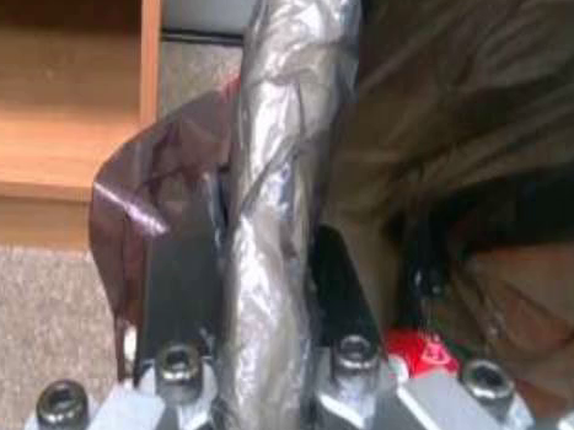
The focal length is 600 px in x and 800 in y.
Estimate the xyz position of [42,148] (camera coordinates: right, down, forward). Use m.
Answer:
(-0.211, -0.043, 0.502)

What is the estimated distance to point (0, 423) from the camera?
41.3 cm

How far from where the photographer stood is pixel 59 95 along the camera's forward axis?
0.550 m

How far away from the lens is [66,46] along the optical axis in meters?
0.601

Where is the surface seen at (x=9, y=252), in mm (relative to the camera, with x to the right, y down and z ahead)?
(-244, 26, 507)

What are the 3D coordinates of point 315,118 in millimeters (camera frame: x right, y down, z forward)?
(5, -12, 107)

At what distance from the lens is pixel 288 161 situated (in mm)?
106

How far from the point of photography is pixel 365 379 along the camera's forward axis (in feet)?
0.341

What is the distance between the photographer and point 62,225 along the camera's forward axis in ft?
1.674

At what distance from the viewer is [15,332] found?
45.9 centimetres

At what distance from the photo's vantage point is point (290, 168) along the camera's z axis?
0.106 meters

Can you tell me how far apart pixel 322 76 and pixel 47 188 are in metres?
0.422

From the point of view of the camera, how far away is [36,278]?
496 millimetres
